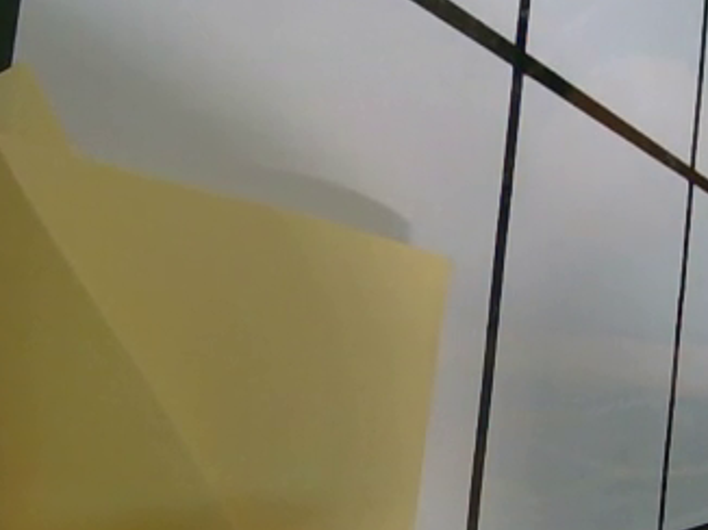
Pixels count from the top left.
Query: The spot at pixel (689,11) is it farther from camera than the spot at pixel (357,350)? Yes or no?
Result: yes
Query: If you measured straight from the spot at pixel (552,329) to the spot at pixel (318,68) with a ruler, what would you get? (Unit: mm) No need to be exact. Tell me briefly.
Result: It comes to 83 mm.
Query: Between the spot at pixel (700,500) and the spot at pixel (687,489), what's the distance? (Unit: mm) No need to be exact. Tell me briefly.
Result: Somewhere around 13 mm.
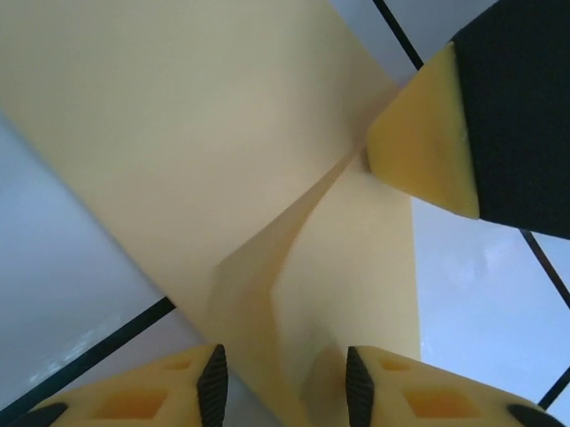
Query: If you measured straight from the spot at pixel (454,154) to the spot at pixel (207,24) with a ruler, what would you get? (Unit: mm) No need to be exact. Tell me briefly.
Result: It comes to 80 mm.
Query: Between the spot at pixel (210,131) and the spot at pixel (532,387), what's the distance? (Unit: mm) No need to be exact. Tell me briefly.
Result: Somewhere around 134 mm.
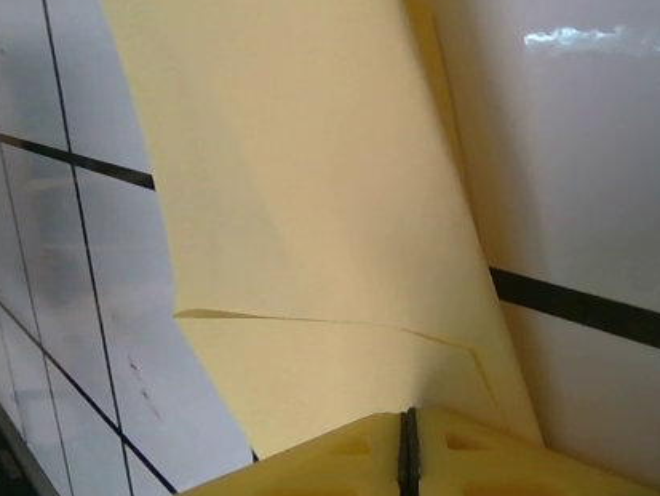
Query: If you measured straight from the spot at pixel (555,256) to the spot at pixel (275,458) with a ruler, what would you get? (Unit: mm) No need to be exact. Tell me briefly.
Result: It comes to 40 mm.
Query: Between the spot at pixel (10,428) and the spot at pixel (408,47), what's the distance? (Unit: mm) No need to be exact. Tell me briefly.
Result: Somewhere around 465 mm.
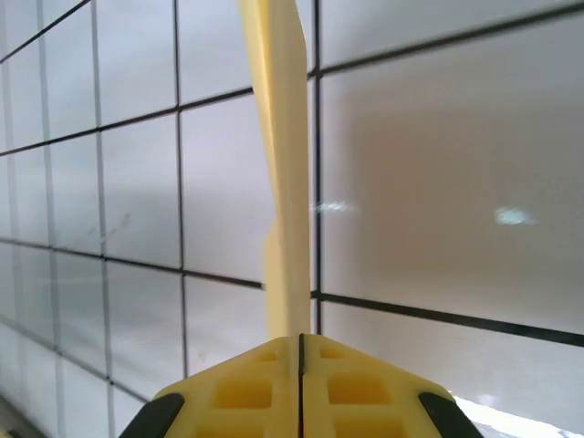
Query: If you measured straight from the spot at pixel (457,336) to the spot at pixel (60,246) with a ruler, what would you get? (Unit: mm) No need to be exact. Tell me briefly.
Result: It comes to 340 mm.
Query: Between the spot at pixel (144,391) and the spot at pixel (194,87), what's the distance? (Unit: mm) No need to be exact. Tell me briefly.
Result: Somewhere around 214 mm.
